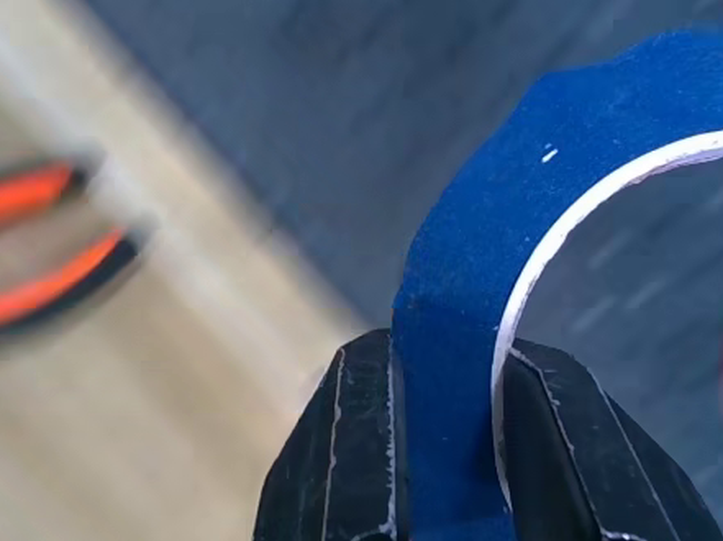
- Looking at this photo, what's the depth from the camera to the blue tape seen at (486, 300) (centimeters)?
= 9.2
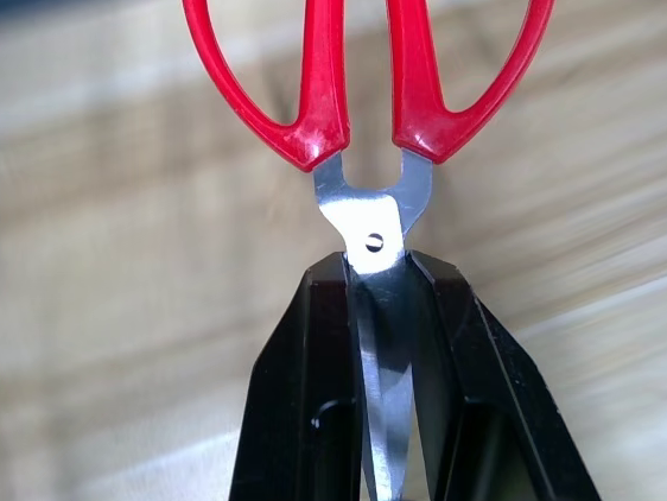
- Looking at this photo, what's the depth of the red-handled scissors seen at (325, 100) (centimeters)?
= 9.8
